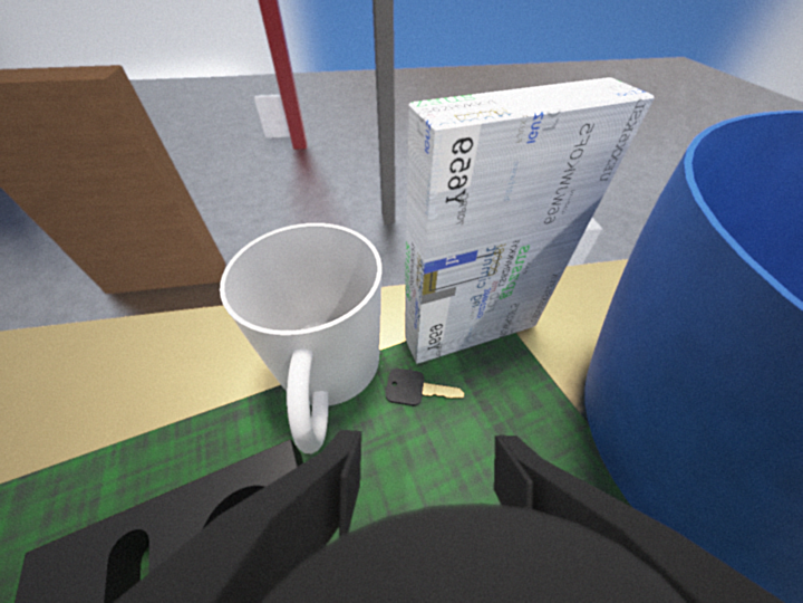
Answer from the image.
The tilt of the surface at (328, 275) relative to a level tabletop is 87°.
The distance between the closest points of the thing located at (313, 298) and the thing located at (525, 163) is 0.018 m.
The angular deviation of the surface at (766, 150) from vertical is 3°.
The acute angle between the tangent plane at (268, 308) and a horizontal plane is 87°.
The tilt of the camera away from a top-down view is 41°.
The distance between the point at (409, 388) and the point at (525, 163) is 0.161 m.
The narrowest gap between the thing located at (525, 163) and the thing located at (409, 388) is 0.007 m.
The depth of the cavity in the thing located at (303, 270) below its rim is 0.091 m.
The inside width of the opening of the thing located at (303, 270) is 0.084 m.
